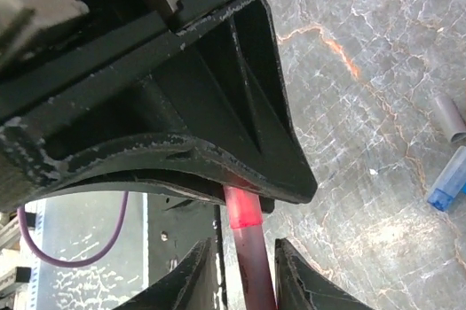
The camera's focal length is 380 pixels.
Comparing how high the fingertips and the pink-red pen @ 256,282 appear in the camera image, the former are higher.
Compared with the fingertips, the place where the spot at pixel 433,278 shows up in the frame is lower.
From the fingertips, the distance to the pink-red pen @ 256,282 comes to 1.8 centimetres.
